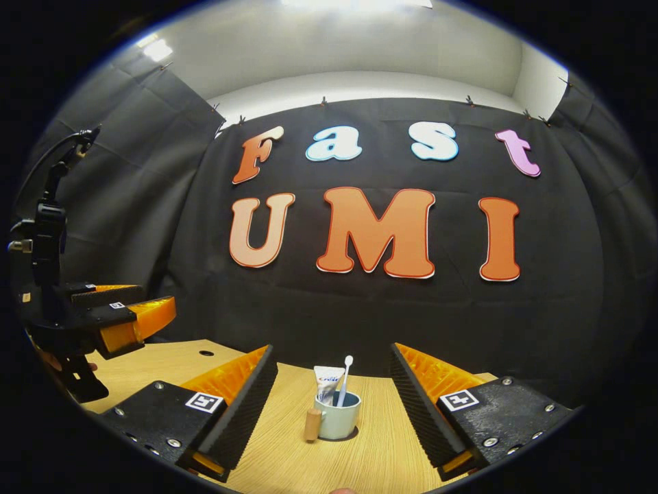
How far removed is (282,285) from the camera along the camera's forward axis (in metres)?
0.724

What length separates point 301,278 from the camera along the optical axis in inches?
27.78

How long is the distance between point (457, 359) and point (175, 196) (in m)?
1.371

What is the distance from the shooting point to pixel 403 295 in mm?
600

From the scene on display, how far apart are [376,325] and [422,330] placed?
0.467 feet

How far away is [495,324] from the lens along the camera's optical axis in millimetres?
493

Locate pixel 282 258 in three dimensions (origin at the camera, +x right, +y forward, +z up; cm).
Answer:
(-16.2, 74.3, -4.4)

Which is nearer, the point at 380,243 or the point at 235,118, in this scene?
the point at 380,243

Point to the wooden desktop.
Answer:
(369, 453)

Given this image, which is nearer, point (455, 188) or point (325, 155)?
point (455, 188)

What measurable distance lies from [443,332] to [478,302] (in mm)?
149

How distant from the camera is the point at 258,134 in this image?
98.0 cm

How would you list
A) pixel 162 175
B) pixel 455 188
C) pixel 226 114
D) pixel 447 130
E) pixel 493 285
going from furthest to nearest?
1. pixel 226 114
2. pixel 162 175
3. pixel 447 130
4. pixel 455 188
5. pixel 493 285

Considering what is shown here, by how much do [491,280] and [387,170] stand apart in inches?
21.06

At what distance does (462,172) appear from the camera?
0.622m

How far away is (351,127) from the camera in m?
0.816

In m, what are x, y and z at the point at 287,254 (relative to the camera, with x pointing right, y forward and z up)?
(-0.142, 0.740, -0.028)

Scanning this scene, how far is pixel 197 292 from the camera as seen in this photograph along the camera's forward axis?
80.8 centimetres
